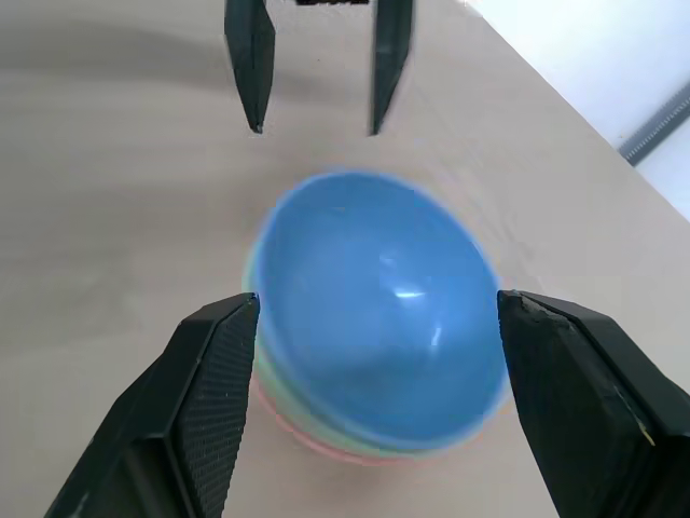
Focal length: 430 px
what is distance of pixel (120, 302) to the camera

Estimated at 234mm.

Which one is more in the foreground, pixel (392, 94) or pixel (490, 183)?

That's pixel (392, 94).

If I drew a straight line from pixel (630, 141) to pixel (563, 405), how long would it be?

Somewhere around 940mm.

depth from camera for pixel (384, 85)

Somewhere near 169mm.

